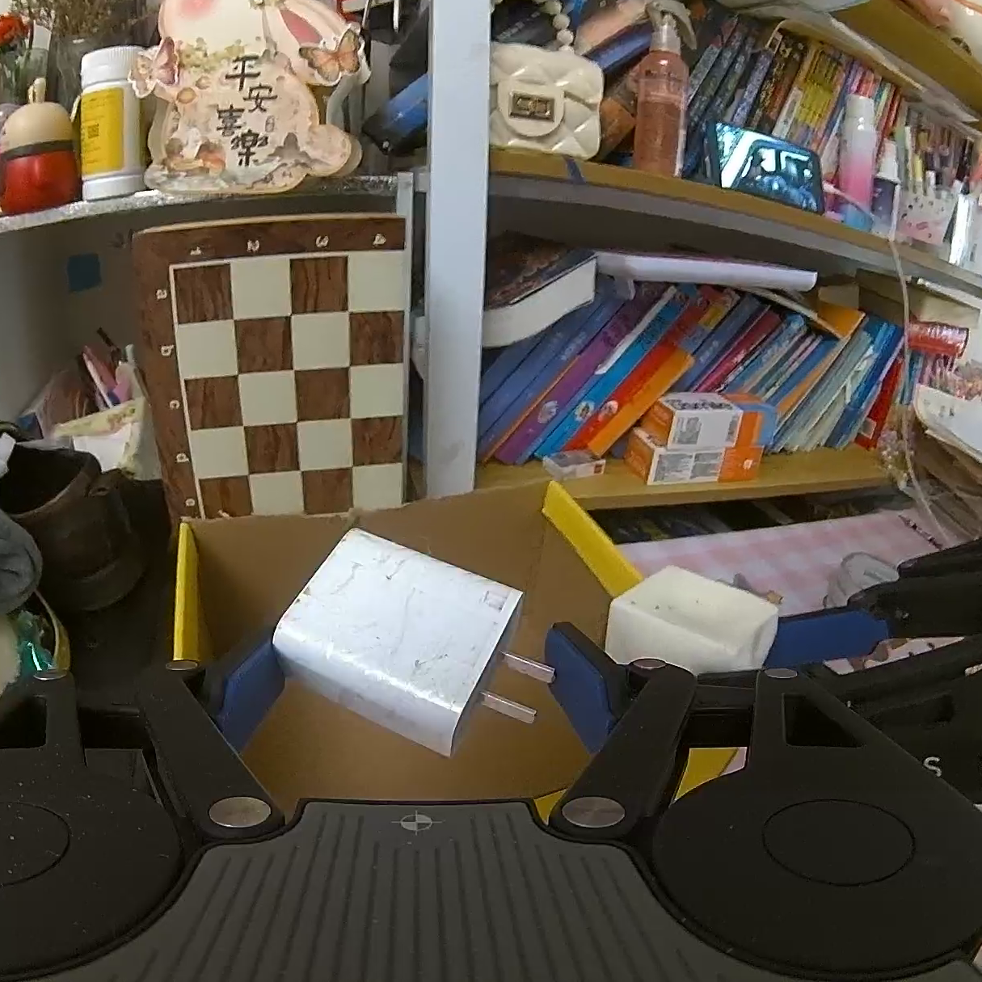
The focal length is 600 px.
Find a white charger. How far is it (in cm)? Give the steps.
Position in the image: (393, 633)
Opposite edges: (381, 724), (452, 565)
Size in the image = √((452 - 381)² + (724 - 565)²) = 174 px
Physical size ≈ 4.2 cm
Depth = focal length · physical size / size in the image = 600 · 4.2 / 174 = 14.5 cm
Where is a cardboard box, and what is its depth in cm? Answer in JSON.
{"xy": [662, 465], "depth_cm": 55.4}
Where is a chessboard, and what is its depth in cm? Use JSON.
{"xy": [271, 356], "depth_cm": 31.6}
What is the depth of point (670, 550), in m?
0.537
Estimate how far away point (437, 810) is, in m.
0.060
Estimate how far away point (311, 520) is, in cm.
35.8
